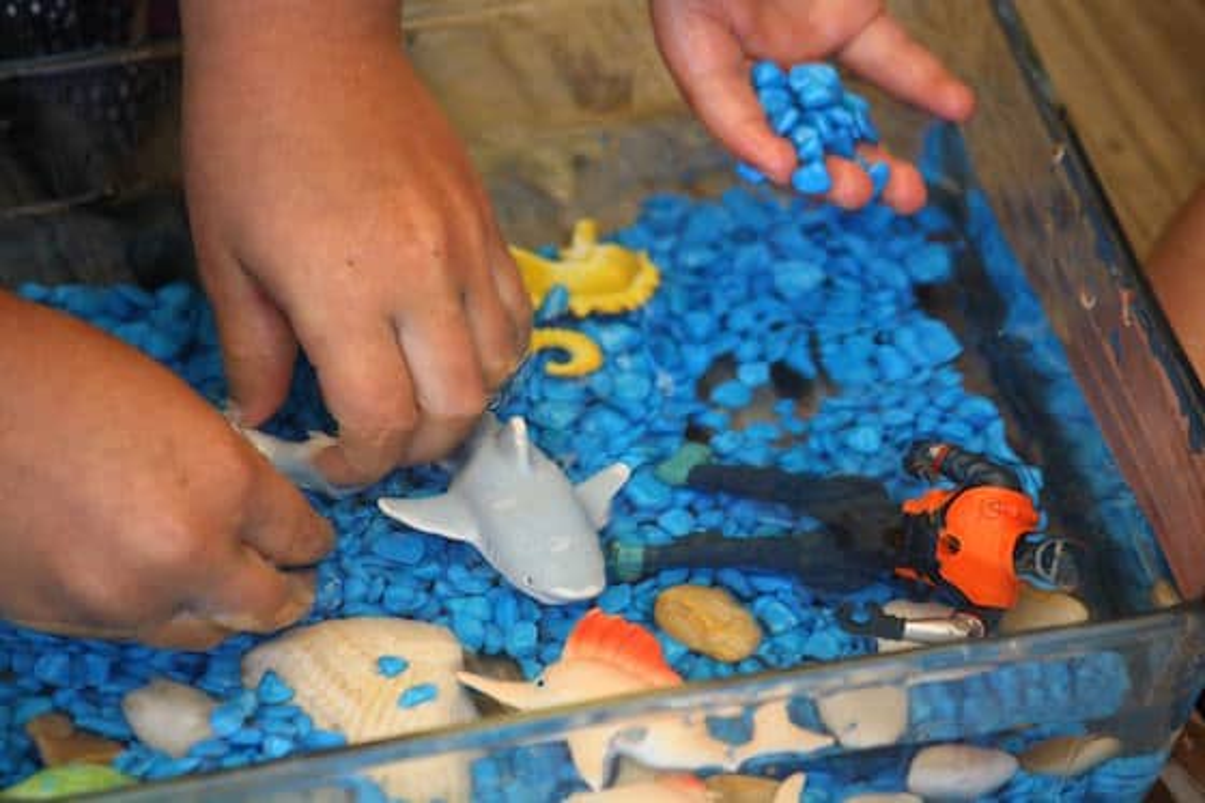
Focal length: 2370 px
Can you tell how far the scuba diver figurine seen at column 883, row 537 is from the camera, in cm? No need to be exact. 49 centimetres
Let me check the distance from the scuba diver figurine seen at column 883, row 537 to the seashell seen at column 375, row 696. Answer in cm. No need to be exact. 11 centimetres
By how much does the camera's distance to the yellow seahorse toy seen at column 586, row 291 exceed its distance to the gray shark toy seen at column 521, row 515, in cm? No need to be exact. 8 centimetres
